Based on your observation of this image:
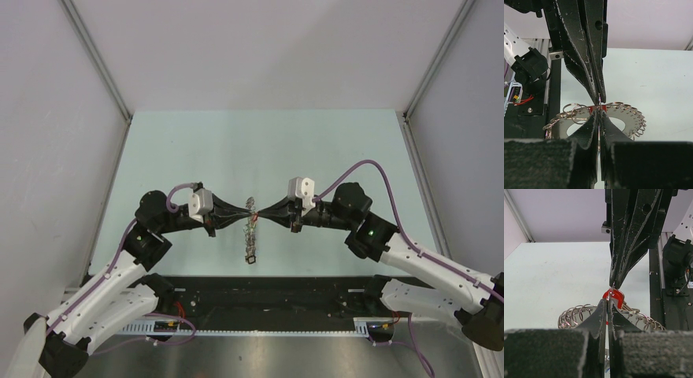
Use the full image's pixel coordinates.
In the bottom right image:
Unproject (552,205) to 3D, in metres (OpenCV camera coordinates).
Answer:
(-0.230, -0.394, 0.790)

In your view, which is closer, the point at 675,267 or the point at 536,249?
the point at 675,267

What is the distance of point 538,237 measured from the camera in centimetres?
94.9

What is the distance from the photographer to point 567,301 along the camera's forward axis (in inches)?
21.32

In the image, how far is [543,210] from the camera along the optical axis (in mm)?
823

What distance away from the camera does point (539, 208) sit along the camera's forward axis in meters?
0.820

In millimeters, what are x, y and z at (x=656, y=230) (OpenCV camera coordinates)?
(71, -65, 184)

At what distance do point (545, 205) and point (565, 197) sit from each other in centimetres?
12.7

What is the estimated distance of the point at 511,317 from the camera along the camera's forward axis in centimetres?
53.2

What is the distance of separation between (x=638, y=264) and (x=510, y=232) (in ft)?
2.236

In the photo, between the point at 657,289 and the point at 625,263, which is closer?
the point at 625,263

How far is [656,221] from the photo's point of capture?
17.6cm

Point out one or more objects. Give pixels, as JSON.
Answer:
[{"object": "key", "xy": [614, 295]}]

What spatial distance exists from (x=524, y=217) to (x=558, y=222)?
0.196m

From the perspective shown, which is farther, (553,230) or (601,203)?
(553,230)

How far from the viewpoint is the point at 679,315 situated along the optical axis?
0.434 metres

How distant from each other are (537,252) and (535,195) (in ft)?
0.896

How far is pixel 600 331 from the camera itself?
2.95 inches
